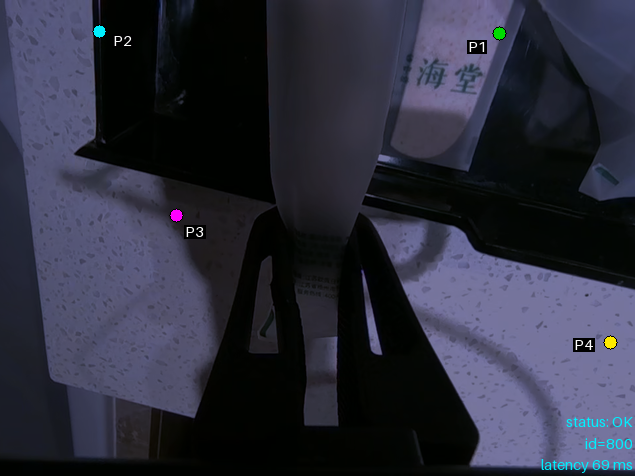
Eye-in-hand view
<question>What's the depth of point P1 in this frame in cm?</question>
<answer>13.8 centimeters.</answer>
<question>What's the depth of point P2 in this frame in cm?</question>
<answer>11.6 centimeters.</answer>
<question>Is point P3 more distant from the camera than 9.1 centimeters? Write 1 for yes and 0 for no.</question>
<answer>1</answer>
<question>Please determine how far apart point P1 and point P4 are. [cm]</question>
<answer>16.4 centimeters.</answer>
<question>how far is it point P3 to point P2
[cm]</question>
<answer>9.8 centimeters.</answer>
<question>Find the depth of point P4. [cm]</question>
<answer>22.0 centimeters.</answer>
